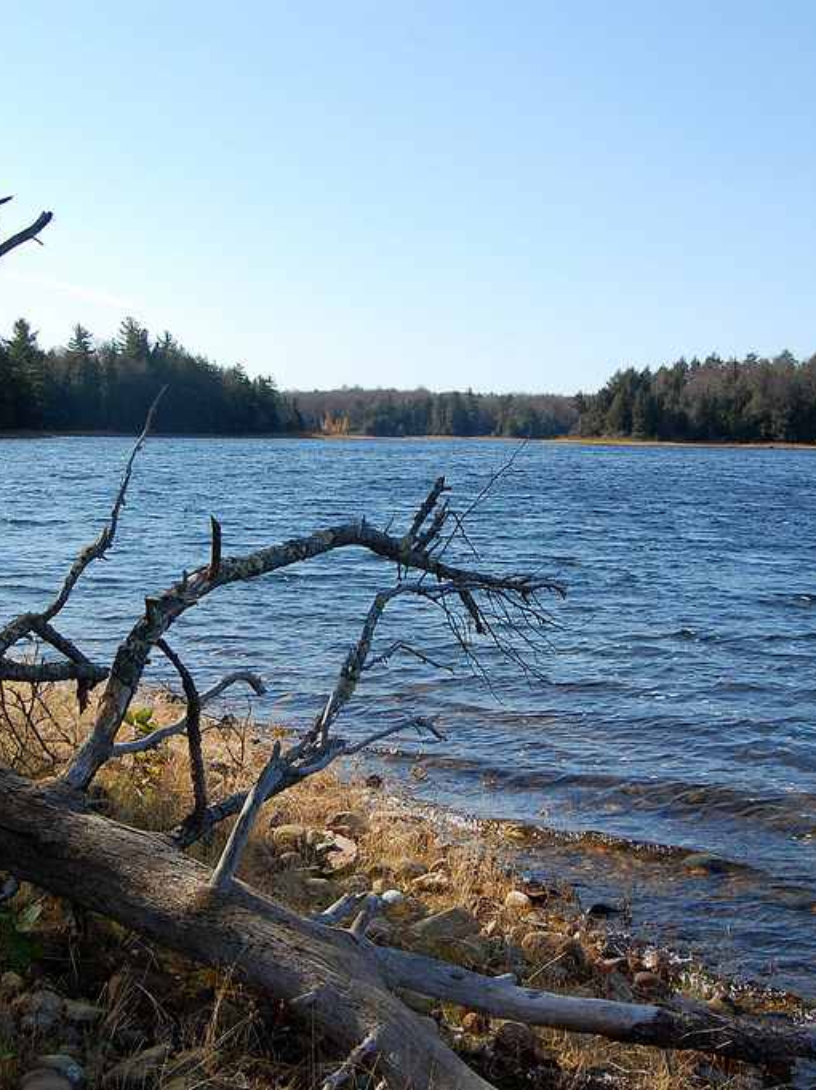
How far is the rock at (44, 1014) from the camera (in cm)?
400.0
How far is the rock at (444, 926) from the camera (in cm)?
596.5
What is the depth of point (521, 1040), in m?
4.742
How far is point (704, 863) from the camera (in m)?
7.975
